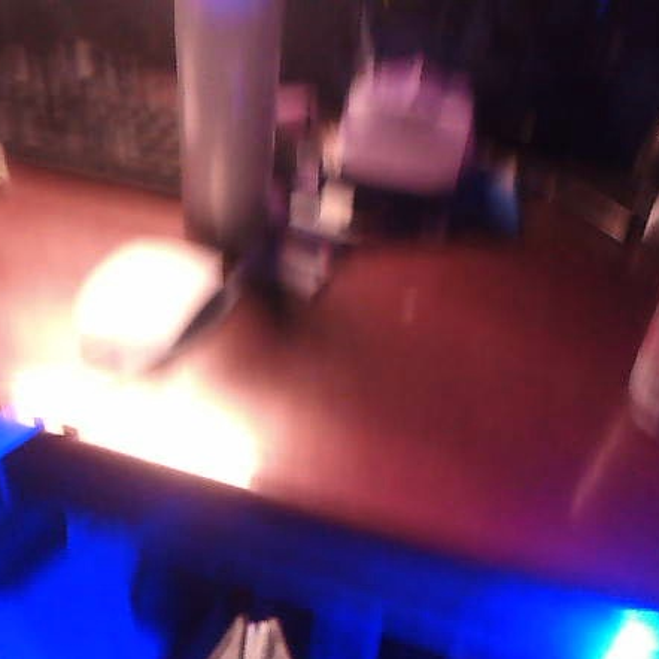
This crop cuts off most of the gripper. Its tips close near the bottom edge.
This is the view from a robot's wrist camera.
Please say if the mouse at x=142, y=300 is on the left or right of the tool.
My answer: left.
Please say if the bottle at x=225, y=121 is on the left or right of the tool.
My answer: left.
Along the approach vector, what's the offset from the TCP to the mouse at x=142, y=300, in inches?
11.6 inches forward.
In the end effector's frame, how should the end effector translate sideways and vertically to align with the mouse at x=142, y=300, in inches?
Move the gripper 3.9 inches left and 3.2 inches down.
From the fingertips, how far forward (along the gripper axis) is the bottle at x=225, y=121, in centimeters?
That'd be 39.7 centimeters.
